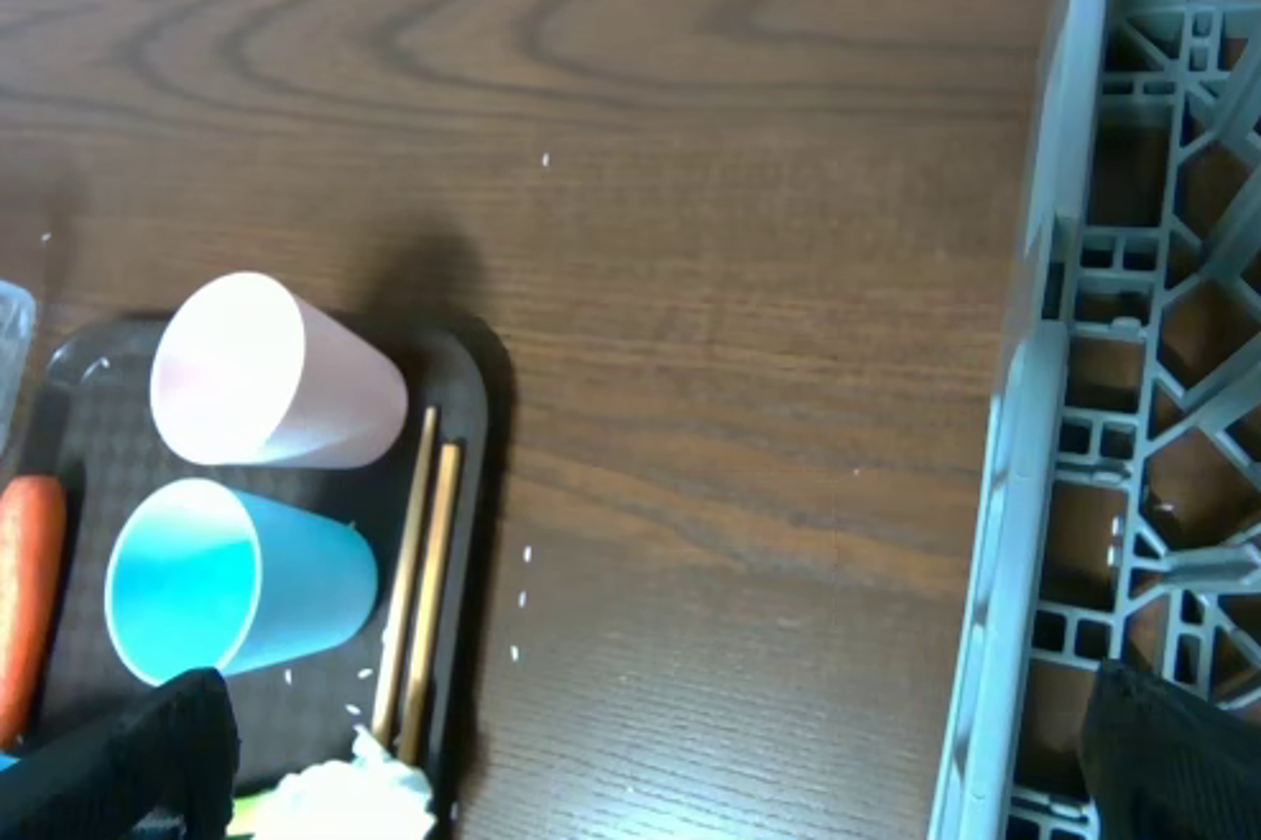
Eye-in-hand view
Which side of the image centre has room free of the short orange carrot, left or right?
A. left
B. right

B

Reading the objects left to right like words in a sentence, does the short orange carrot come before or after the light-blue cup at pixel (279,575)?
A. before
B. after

A

